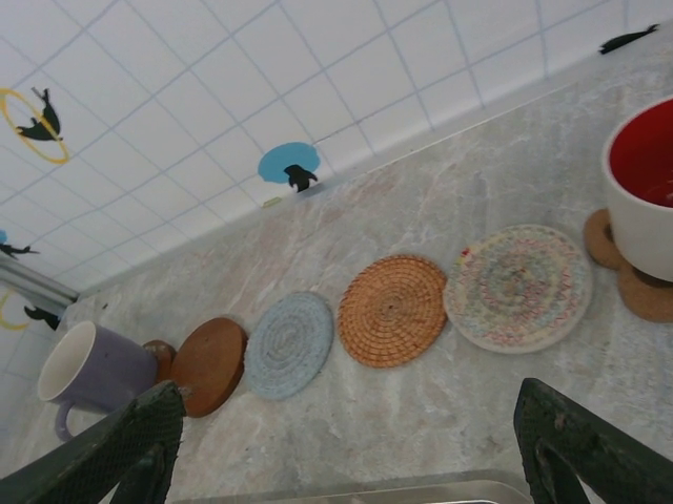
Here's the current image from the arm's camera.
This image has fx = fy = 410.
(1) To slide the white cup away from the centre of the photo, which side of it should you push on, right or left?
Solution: Left.
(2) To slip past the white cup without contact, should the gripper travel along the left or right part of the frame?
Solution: Left.
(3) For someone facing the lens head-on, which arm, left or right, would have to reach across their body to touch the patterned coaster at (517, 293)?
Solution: Right.
